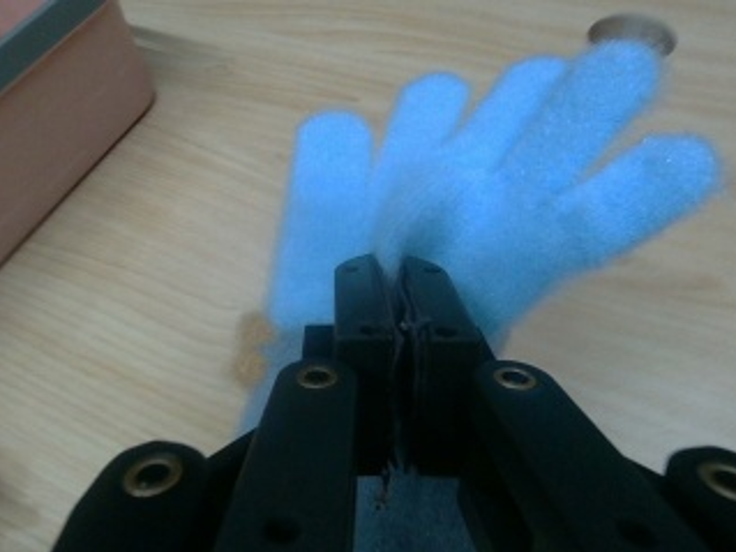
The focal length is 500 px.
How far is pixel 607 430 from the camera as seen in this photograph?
20.1cm

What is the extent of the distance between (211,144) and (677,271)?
0.255 meters

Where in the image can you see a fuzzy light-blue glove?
[492,197]

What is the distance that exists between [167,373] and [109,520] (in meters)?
0.186

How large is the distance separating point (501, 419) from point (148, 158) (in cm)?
28.8

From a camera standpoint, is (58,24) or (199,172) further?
(199,172)

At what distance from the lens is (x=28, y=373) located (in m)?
0.227

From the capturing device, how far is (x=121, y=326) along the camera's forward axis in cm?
23.7

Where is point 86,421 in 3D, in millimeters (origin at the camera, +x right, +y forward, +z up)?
(-124, 213, -64)

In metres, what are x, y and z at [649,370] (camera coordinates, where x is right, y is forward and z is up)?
(0.115, 0.212, -0.039)

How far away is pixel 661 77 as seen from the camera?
30.1 cm

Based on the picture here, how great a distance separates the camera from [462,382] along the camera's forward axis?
0.079 meters

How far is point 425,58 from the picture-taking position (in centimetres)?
32.5

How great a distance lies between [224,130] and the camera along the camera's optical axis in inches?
11.93

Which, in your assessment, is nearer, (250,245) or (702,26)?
(250,245)

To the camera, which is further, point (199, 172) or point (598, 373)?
point (199, 172)

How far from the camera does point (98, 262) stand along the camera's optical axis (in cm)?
25.7

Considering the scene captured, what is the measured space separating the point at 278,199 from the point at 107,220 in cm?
9.7
